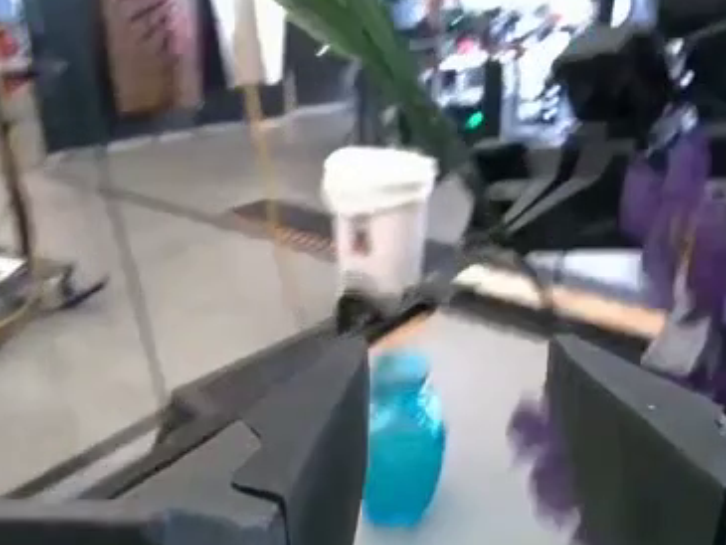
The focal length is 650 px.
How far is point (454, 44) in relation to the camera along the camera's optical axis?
4571 mm

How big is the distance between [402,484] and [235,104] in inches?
228.96

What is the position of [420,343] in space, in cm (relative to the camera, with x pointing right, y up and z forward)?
(6.9, -8.3, 76.0)

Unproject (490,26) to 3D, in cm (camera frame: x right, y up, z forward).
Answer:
(93.5, 180.0, 462.8)

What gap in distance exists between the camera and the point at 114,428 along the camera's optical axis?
6.618ft

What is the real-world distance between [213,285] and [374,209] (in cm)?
90.5

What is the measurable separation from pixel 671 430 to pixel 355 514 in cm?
4.5

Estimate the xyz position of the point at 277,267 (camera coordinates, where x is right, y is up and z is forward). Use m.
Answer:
(-0.416, 0.026, 3.204)

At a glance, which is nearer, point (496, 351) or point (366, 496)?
point (366, 496)

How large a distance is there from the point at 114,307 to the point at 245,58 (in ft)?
11.878

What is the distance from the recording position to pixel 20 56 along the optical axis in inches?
96.32

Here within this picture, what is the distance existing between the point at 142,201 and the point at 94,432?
245.2 centimetres

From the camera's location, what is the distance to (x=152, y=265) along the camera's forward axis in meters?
3.230

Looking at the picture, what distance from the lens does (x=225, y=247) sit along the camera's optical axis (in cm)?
346.9

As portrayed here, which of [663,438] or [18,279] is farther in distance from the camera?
[18,279]

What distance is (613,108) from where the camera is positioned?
35.1 cm

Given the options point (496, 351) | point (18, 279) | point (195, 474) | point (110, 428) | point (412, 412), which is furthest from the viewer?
point (18, 279)

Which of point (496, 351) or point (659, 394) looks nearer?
point (659, 394)

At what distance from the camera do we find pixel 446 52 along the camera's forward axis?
4563 mm

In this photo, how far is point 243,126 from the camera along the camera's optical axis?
6.128 m

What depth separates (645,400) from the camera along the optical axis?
0.075 metres

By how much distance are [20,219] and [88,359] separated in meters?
0.838

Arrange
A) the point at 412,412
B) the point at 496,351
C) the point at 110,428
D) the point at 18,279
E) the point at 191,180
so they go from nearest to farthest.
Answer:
1. the point at 412,412
2. the point at 496,351
3. the point at 110,428
4. the point at 18,279
5. the point at 191,180
